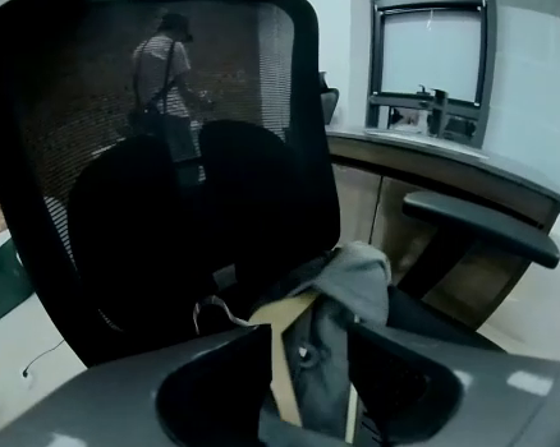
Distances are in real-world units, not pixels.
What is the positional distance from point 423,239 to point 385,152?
22.2cm

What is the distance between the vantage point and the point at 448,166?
0.910 ft

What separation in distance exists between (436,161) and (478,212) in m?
0.160

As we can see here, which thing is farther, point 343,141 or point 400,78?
point 400,78

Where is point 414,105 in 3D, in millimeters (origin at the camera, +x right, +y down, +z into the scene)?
(994, -942, 1136)

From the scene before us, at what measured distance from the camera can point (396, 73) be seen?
1.190 meters

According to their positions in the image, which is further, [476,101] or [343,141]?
[476,101]

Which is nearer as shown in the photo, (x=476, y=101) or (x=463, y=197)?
(x=463, y=197)

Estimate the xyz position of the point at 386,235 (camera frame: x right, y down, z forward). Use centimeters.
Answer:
(28.1, 3.1, 46.0)

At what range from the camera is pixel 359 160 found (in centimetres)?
45.7

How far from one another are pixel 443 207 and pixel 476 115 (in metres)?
1.433

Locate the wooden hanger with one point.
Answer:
[281,362]

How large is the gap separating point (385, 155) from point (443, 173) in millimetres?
134

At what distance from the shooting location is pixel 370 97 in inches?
54.85

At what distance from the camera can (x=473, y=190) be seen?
250 mm

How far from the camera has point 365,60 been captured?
4.064 feet

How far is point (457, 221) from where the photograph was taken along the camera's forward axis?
18.5 cm

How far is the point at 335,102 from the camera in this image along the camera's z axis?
1.367m
